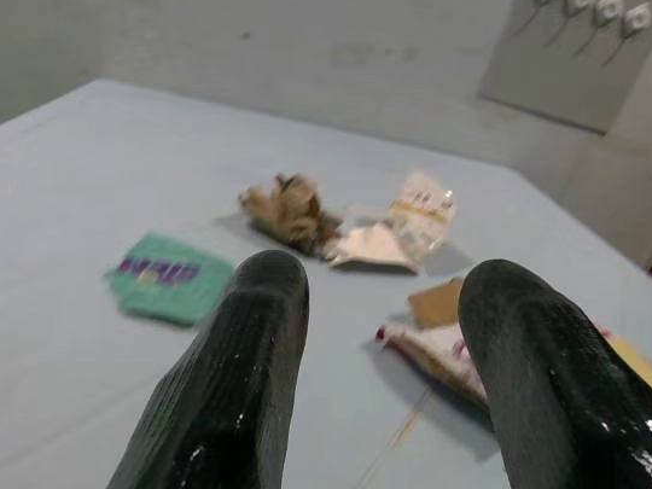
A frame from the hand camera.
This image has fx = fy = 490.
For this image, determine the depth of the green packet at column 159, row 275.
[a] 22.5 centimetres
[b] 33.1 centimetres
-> [b] 33.1 centimetres
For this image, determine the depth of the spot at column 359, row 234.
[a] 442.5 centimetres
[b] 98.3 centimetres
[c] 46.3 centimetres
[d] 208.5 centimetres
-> [c] 46.3 centimetres
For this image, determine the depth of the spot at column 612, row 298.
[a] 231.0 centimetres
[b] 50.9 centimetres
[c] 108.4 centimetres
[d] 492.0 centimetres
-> [b] 50.9 centimetres
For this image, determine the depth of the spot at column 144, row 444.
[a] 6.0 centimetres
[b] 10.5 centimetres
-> [a] 6.0 centimetres
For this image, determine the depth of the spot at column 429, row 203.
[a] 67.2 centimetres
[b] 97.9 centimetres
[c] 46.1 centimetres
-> [c] 46.1 centimetres
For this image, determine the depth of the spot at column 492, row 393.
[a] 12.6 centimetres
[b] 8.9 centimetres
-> [b] 8.9 centimetres
